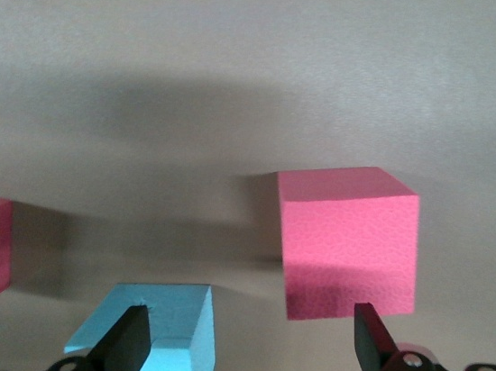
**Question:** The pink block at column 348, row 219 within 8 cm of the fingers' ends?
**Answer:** Yes.

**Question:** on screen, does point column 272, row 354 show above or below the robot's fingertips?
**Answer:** Below.

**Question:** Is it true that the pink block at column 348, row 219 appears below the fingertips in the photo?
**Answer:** No.

